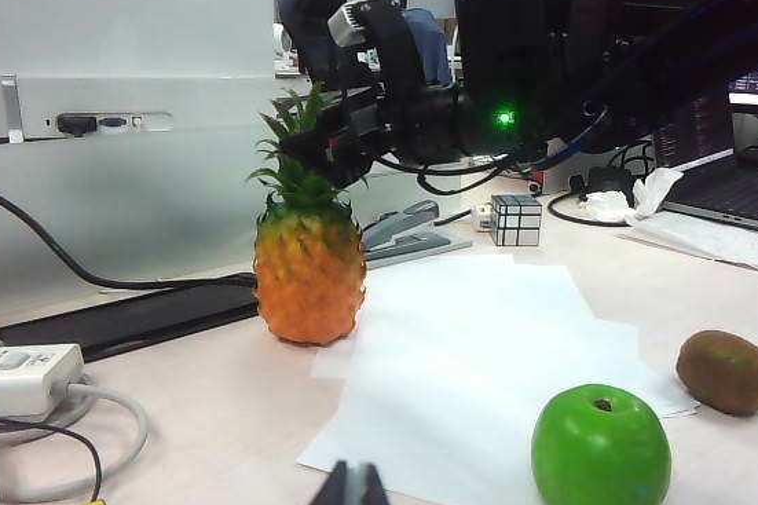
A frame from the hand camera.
[INFO] tool tip to the power strip @ 17,380 (m): 0.416
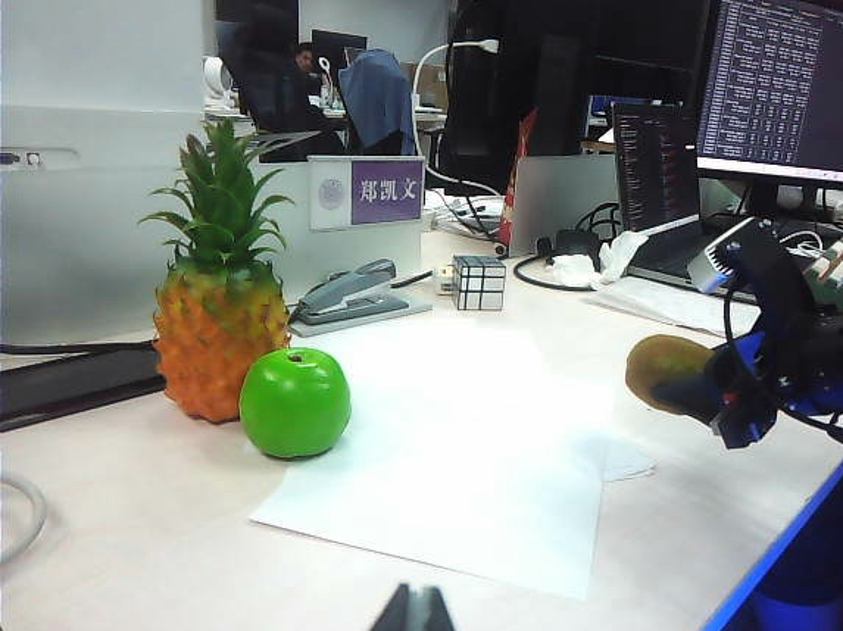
[INFO] tool tip to the pineapple (m): 0.434
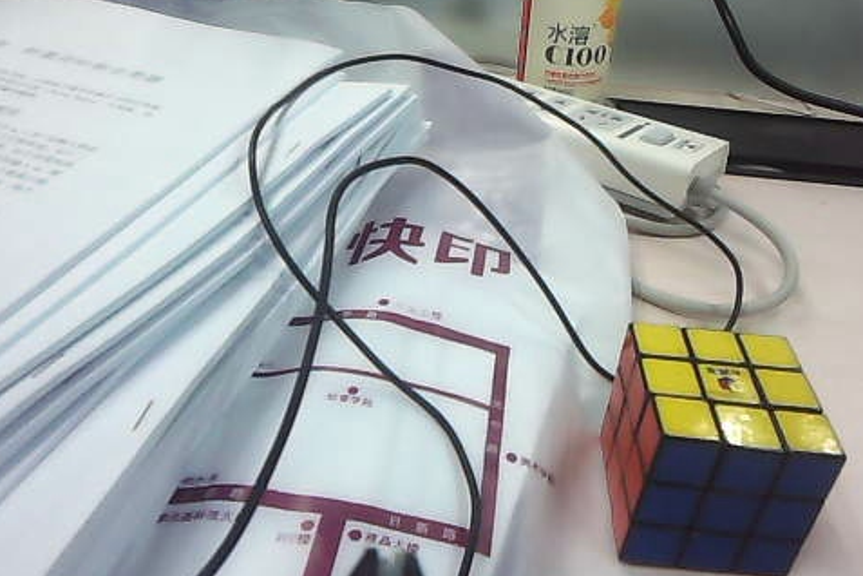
[INFO] tool tip to the power strip (m): 0.377
